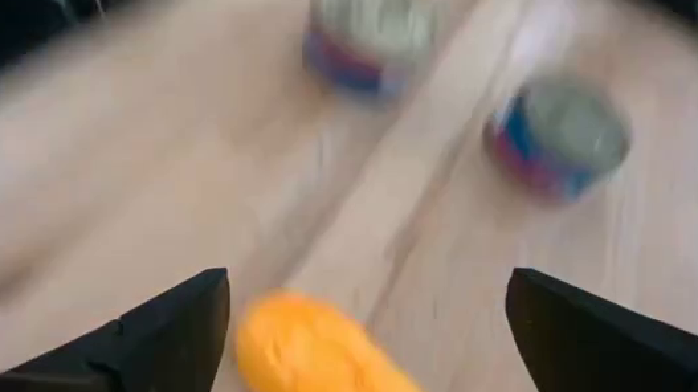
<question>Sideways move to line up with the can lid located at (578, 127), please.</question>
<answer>Right: 152 millimeters</answer>
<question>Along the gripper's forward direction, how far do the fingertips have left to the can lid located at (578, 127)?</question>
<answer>About 181 millimeters</answer>
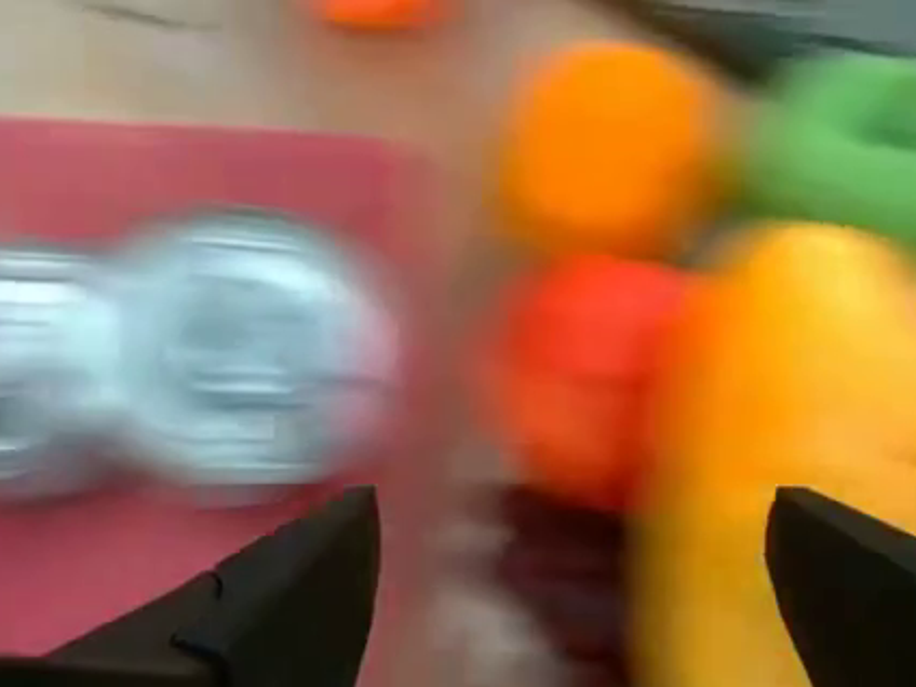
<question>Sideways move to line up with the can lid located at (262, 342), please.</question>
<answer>Left: 75 millimeters</answer>
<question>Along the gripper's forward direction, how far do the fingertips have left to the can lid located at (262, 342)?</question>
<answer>About 84 millimeters</answer>
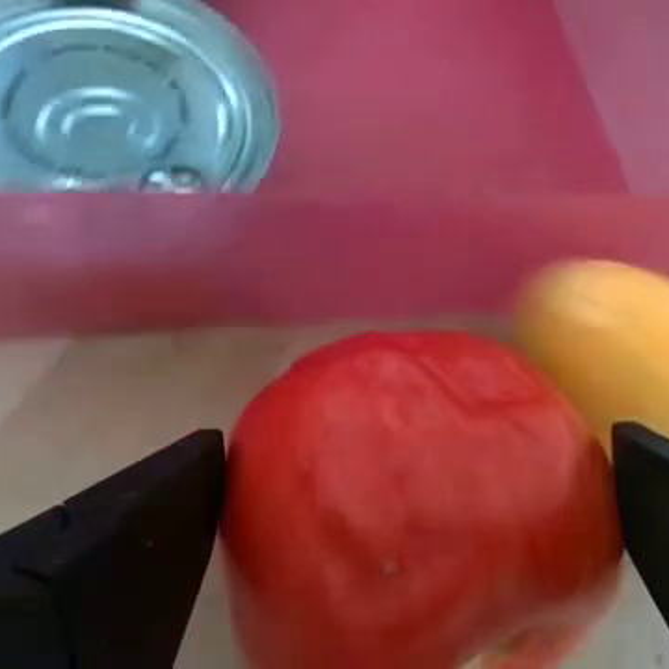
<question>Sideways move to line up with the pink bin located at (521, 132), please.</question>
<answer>Right: 42 millimeters</answer>
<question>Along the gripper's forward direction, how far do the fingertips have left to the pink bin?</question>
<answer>About 104 millimeters</answer>
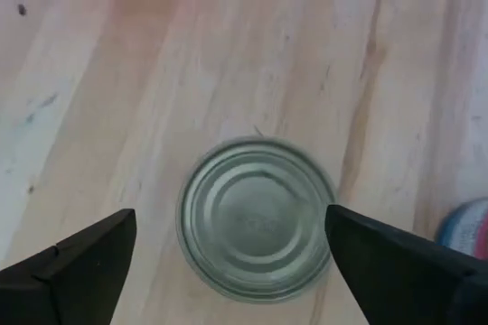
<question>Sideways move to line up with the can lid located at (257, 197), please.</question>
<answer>Right: 24 millimeters</answer>
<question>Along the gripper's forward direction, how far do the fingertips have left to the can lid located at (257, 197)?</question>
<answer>About 69 millimeters</answer>
